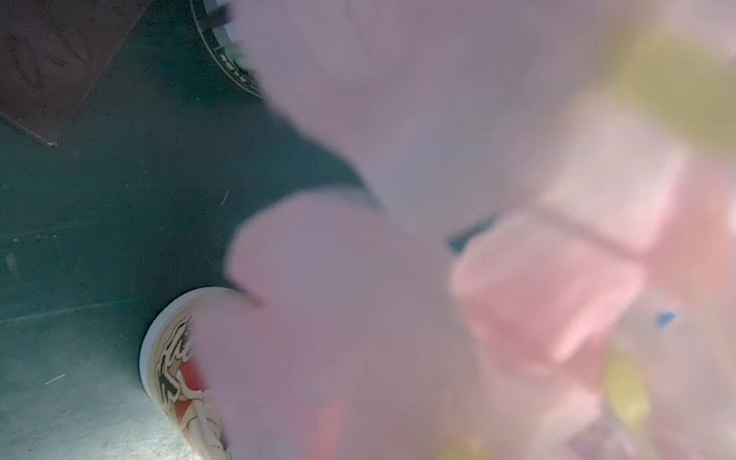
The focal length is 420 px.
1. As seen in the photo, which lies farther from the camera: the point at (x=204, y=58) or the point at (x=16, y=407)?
point at (x=204, y=58)
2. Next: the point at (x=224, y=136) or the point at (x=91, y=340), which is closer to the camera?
point at (x=91, y=340)
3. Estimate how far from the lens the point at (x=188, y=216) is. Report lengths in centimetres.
19.7
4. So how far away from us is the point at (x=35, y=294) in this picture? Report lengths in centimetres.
16.3
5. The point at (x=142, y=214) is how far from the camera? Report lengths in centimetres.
18.5
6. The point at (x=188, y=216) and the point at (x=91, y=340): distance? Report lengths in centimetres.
5.9
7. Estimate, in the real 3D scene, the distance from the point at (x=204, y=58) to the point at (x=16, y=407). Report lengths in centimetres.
14.5
